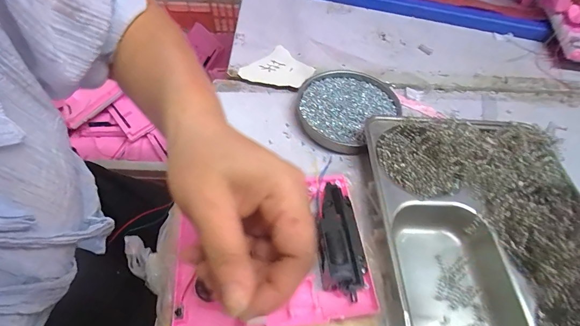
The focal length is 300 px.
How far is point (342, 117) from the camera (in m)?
0.403
